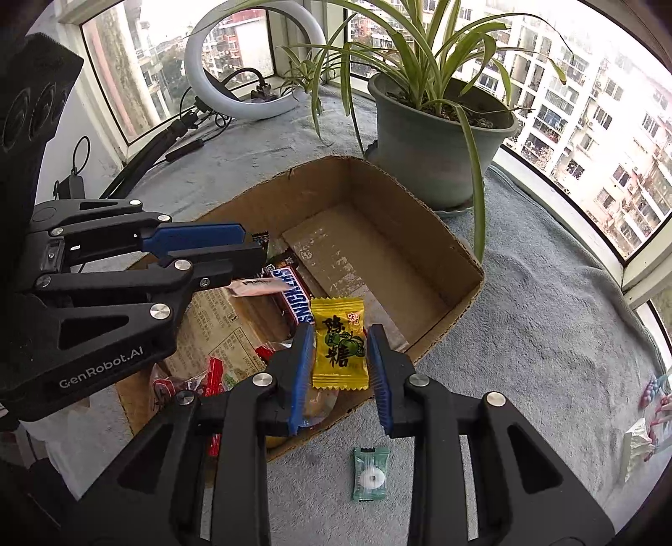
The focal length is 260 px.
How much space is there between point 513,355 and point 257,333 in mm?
214

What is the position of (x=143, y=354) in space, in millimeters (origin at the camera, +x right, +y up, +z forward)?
(-56, -26, 55)

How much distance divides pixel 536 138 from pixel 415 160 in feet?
0.73

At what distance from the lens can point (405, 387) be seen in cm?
7.4

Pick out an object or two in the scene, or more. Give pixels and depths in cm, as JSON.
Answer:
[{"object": "green mint", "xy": [371, 473], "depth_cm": 13.9}, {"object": "yellow candy", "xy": [339, 345], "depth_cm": 11.6}, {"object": "box", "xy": [470, 286], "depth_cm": 16.7}]

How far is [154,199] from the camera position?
29.4 cm

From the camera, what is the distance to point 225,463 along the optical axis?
4.3 centimetres

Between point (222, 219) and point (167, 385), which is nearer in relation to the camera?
point (167, 385)

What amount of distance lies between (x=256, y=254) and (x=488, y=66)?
375mm

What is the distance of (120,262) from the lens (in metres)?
0.24

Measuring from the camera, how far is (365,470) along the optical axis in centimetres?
14.1

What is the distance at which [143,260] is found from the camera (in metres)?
0.17

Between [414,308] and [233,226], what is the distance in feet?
0.50

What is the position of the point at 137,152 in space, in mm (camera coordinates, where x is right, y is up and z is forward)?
(-376, 211, 341)

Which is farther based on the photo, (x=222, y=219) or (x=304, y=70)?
(x=304, y=70)

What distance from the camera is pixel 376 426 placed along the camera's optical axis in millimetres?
163

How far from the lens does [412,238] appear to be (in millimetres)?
208
